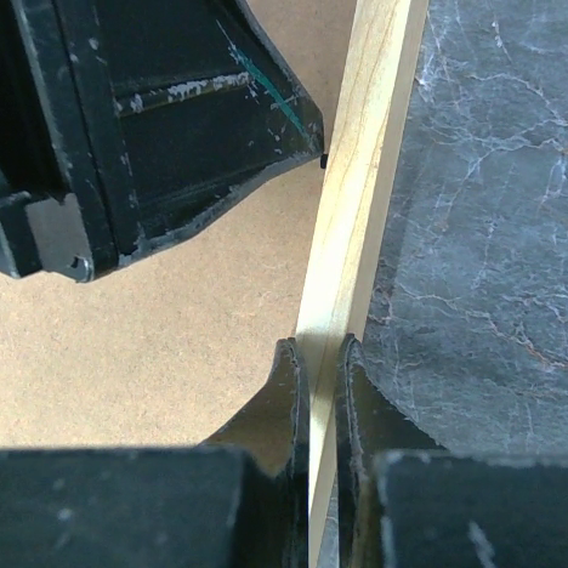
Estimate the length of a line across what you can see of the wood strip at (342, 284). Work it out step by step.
Physical size ≈ 1.9 cm
Endpoints: (306, 278), (372, 290)
Size in pixels = √((372 − 306)² + (290 − 278)²) = 67 px
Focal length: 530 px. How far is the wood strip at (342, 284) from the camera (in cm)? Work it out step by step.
Depth = focal length × physical size / size in pixels = 530 × 1.9 / 67 = 15.0 cm
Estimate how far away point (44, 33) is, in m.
0.06
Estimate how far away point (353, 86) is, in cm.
14.3
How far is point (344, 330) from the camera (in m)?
0.14
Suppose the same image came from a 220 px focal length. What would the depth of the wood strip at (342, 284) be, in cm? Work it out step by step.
Depth = focal length × physical size / size in pixels = 220 × 1.9 / 67 = 6.2 cm
